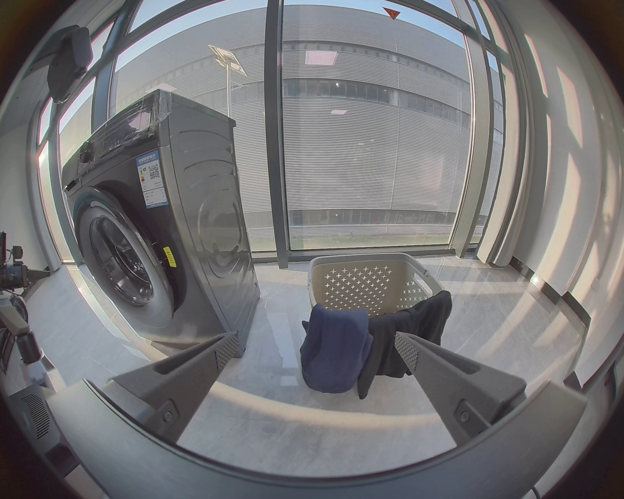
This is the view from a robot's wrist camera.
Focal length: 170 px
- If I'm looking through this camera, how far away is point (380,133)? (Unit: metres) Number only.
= 0.884
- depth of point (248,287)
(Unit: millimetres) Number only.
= 703
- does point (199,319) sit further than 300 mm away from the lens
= Yes
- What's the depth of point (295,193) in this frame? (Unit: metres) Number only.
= 1.050
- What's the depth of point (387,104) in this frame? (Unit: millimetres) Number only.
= 789
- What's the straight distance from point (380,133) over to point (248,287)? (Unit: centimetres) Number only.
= 115.0
